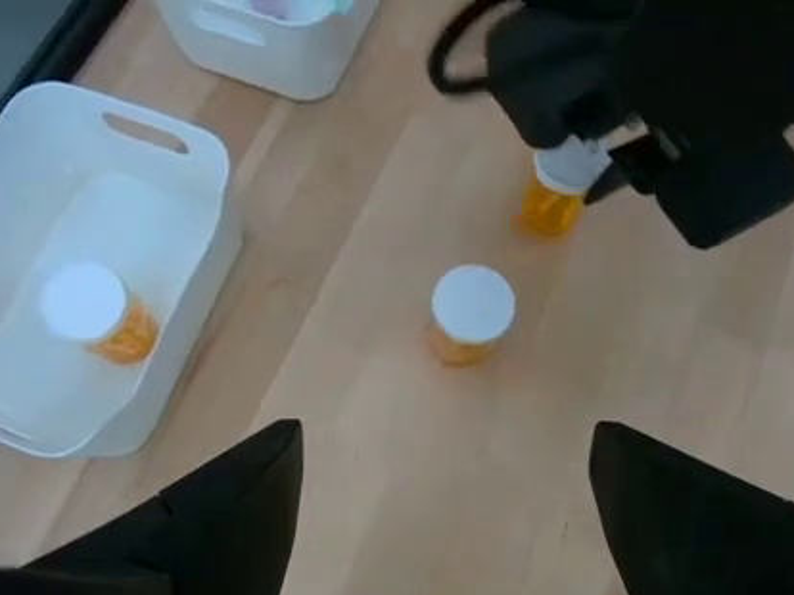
**Question:** From this photo, how wide is the white cap @ <474, 298> (mm)?
**Answer:** 47

**Question:** Depth of the bottle @ <568, 166> from the viewer (mm)?
**Answer:** 362

**Question:** How far off is the white cap @ <474, 298> from whoever took this picture (mm)?
**Answer:** 350

